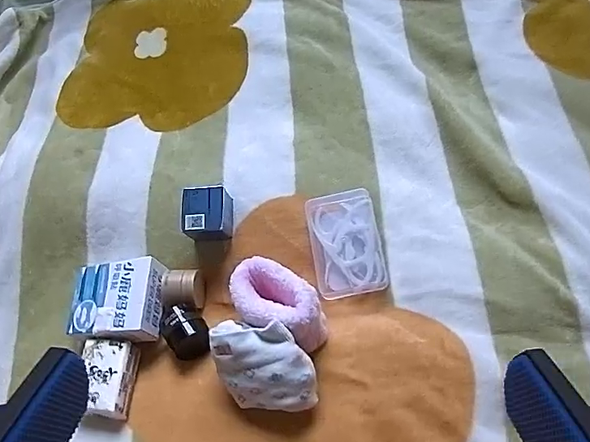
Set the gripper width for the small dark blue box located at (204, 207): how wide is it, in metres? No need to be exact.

roughly 0.04m

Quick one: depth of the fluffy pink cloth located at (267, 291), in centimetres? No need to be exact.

roughly 36cm

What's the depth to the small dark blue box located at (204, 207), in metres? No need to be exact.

roughly 0.40m

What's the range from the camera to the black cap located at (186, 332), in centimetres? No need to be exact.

roughly 37cm

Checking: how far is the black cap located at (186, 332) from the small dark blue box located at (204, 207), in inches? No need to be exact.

roughly 4in

